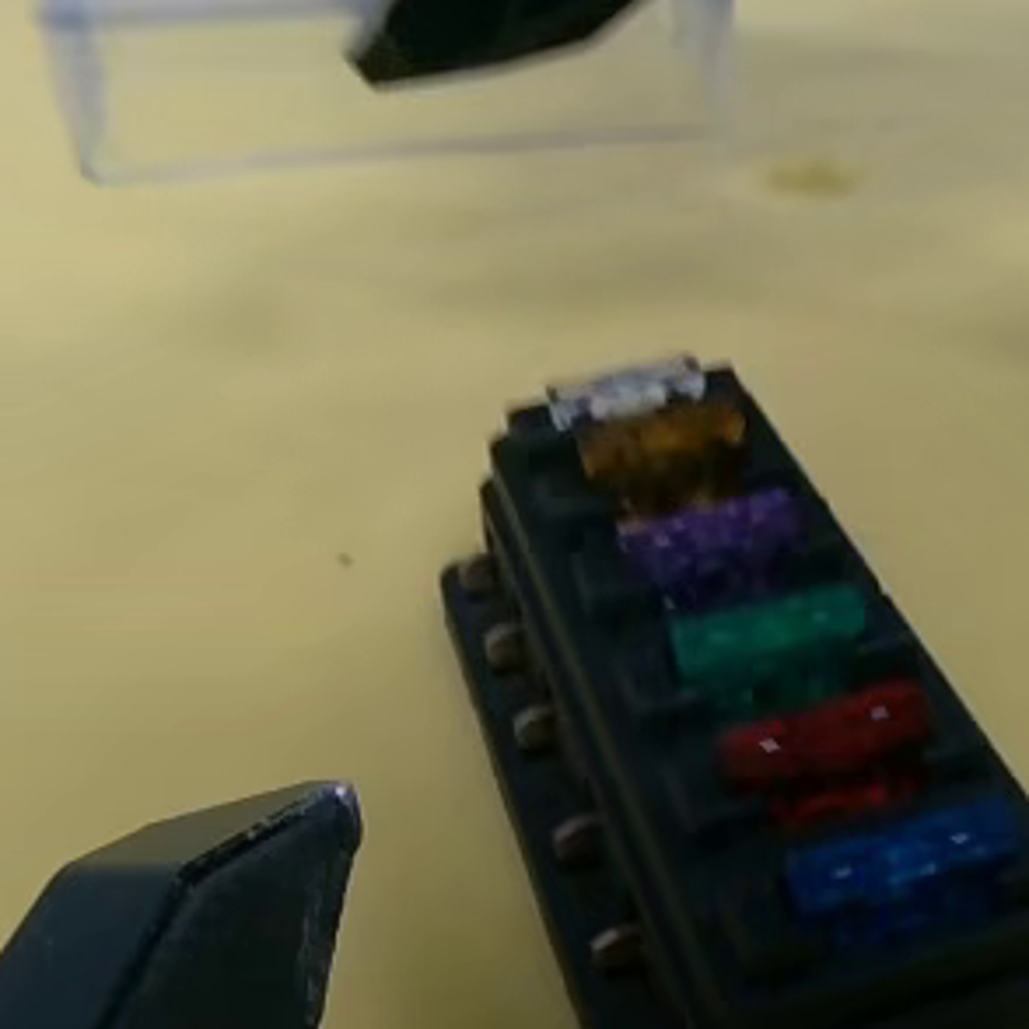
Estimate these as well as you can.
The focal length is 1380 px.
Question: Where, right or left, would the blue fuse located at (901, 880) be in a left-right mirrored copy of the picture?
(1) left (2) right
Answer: 1

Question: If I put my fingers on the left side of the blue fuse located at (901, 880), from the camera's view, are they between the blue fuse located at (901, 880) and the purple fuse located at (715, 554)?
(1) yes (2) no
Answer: 1

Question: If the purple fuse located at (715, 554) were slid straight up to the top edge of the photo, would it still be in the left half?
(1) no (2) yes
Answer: 1

